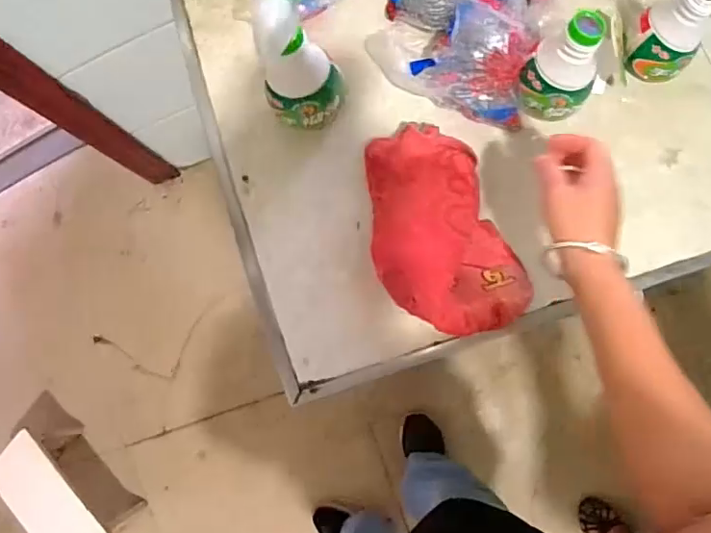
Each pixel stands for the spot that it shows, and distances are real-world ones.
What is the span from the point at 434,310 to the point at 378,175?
0.151m

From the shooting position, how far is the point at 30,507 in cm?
109.1

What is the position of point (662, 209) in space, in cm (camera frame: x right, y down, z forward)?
(33.8, -7.5, 59.8)

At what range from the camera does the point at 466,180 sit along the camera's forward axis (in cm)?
57.6

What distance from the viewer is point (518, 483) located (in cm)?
133.5

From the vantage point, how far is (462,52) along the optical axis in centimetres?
56.8

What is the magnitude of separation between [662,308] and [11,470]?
1.542m

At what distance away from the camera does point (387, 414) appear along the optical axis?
1.339 m

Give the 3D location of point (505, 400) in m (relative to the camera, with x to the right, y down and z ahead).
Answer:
(0.358, 0.314, 1.361)

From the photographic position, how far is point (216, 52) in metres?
0.651

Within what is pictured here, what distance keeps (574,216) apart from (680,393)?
0.480 ft

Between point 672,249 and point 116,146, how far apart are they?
1.005 meters

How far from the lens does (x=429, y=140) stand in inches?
22.24

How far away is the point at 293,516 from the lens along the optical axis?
1.305 metres

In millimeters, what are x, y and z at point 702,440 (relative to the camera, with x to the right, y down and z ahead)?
(220, 103, 318)

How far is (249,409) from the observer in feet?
4.448
